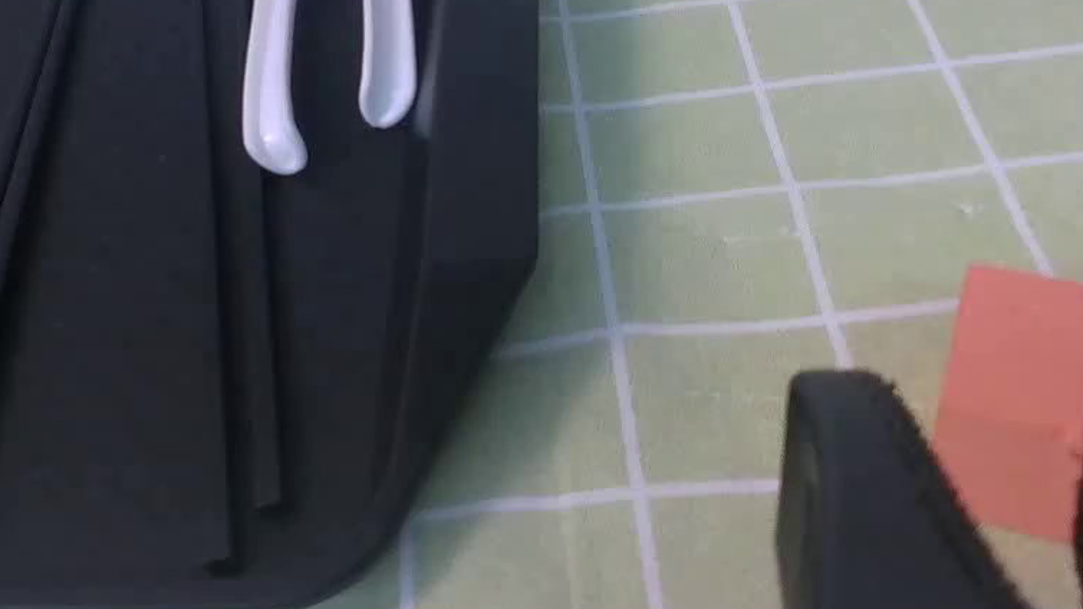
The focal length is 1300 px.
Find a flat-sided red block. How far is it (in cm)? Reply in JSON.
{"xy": [1050, 377], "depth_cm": 23.3}
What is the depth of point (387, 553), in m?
0.26
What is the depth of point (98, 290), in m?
0.32
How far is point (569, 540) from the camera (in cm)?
25.9
